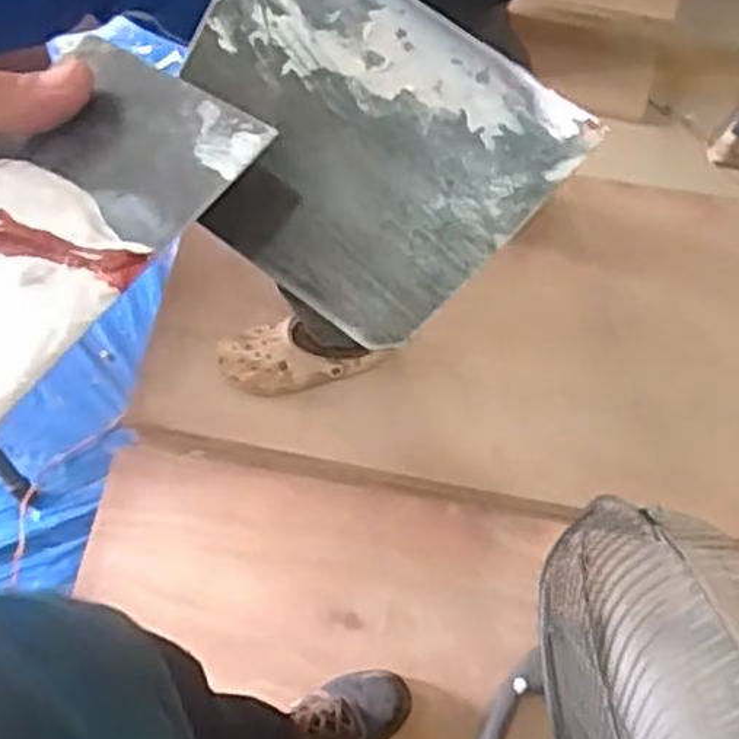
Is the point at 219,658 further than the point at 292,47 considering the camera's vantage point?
Yes

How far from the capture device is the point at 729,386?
145.0 cm

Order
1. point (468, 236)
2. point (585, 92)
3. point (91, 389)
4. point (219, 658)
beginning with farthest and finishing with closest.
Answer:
point (585, 92) > point (91, 389) > point (219, 658) > point (468, 236)

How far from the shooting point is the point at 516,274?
5.291 feet

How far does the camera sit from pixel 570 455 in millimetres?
1468

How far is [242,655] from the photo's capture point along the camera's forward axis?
4.659ft

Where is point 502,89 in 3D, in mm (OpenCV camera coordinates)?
(41, -86, 285)

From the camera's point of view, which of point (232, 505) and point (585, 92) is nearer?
point (232, 505)

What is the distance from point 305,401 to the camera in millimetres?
1572

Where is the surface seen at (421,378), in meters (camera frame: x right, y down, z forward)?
(0.088, 0.014, 1.572)

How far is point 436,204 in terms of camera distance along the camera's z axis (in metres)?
0.288

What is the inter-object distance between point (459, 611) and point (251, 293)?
24.12 inches

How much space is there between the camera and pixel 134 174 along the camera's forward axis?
0.272m

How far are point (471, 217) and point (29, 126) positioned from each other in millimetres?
137

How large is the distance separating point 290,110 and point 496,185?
72 millimetres

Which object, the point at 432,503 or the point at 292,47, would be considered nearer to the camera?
the point at 292,47

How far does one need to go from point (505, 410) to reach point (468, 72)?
1.261 m

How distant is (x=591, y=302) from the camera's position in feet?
5.154

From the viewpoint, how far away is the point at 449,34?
0.287 meters

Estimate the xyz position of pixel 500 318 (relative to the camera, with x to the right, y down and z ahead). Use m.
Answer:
(0.223, -0.087, 1.587)

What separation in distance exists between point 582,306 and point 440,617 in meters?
0.563

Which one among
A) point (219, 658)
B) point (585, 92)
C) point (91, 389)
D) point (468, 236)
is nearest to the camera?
point (468, 236)

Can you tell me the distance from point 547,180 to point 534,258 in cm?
137.1
